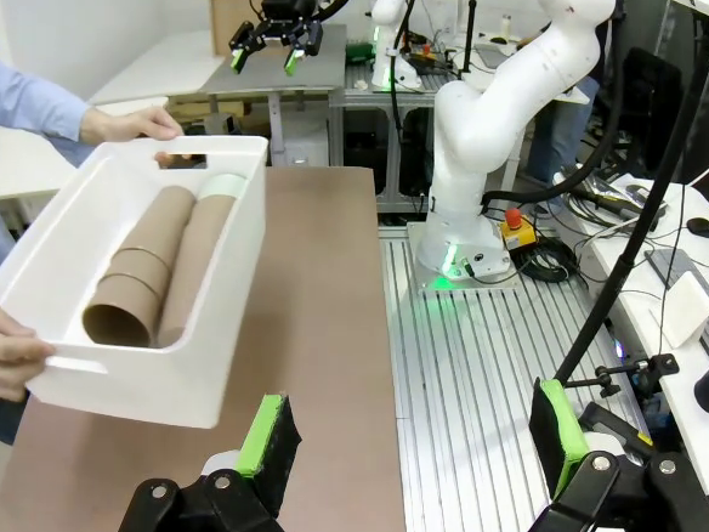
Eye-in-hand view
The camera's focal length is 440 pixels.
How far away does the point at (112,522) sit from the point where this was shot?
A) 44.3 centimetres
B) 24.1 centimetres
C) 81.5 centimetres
A
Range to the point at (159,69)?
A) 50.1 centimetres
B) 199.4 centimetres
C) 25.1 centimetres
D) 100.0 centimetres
B
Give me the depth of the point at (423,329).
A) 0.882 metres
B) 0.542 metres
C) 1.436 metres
A
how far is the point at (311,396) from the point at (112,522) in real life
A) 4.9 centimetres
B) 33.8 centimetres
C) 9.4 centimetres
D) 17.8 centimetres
B
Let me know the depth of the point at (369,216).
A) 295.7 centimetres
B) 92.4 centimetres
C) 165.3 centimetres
B
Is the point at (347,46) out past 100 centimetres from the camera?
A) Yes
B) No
A
